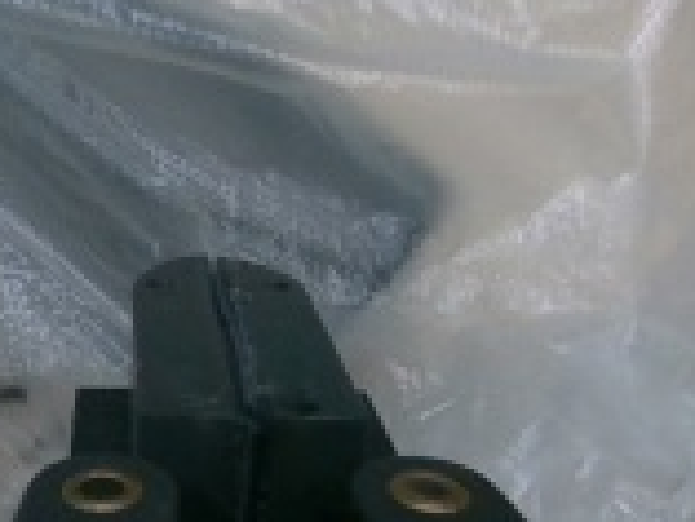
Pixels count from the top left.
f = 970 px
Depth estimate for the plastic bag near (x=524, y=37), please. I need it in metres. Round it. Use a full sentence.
Relative to the camera, the plastic bag near (x=524, y=37) sits at a depth of 0.25 m.
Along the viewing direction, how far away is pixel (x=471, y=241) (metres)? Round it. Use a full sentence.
Pixel (x=471, y=241) appears at a camera distance of 0.22 m.
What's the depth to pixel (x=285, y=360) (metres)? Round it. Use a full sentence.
Along the camera's viewing axis, pixel (x=285, y=360) is 0.09 m out.
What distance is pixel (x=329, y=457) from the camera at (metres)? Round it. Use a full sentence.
The depth of pixel (x=329, y=457) is 0.08 m.
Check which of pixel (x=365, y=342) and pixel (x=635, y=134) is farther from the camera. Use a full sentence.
Between pixel (x=365, y=342) and pixel (x=635, y=134), the object deeper in the scene is pixel (x=635, y=134).
